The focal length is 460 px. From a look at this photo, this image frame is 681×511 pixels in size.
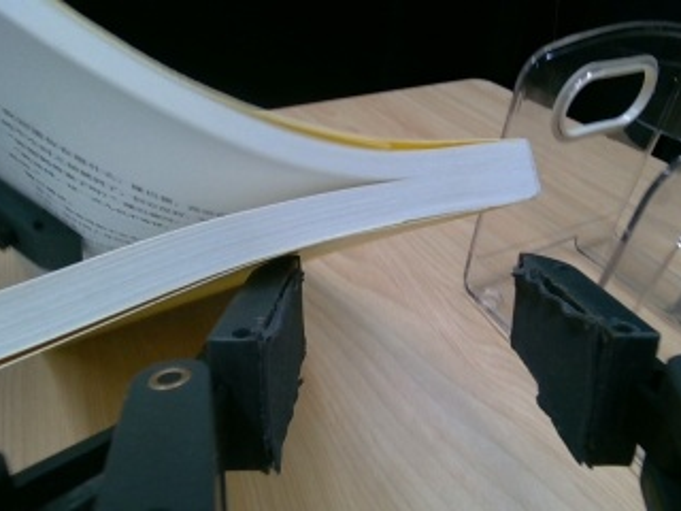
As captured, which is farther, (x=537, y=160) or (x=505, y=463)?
(x=537, y=160)

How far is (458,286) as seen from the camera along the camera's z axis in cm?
29.2

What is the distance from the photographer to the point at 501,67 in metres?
1.420

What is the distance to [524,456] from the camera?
0.664ft

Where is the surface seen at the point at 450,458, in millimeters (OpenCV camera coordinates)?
(49, 90, 202)

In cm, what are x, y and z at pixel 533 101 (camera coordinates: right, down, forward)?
(9.5, -7.6, 22.2)

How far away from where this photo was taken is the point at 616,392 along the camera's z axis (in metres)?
0.069

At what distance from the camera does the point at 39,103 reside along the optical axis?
120 millimetres

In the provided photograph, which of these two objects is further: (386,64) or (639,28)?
(386,64)

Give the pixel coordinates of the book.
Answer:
[186,179]

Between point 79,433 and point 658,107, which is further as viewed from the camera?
point 658,107

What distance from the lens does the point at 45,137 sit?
0.413 ft

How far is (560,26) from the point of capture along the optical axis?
1.315m

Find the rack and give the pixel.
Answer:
[662, 160]

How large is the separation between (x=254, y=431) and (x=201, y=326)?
20.4 cm

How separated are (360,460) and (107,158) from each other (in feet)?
0.512

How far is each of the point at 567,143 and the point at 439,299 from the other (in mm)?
115

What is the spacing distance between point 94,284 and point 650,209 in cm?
19.2

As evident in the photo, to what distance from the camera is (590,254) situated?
0.317 metres
